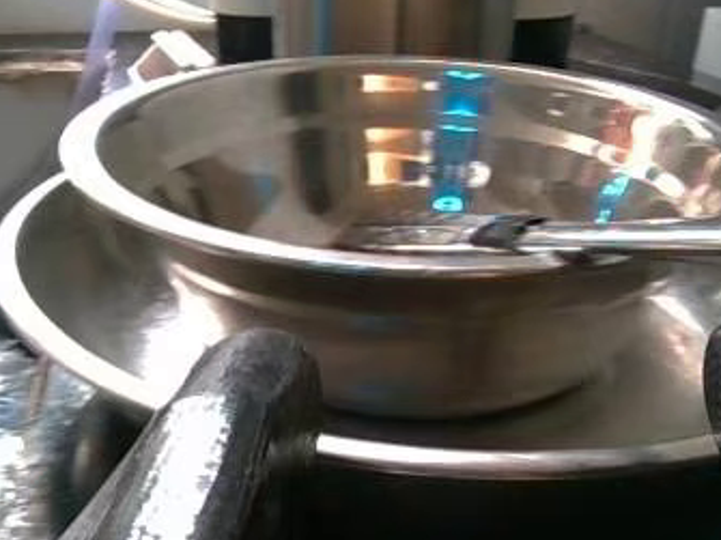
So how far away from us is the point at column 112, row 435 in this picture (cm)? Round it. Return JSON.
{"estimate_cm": 16}
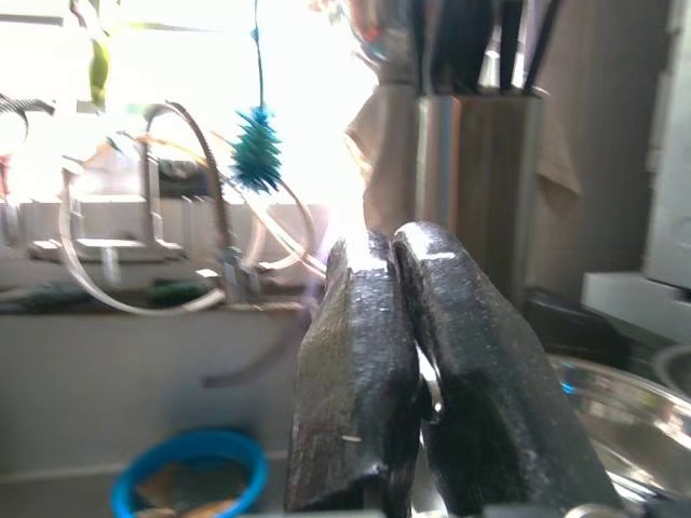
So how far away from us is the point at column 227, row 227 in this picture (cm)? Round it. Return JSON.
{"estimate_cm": 41}
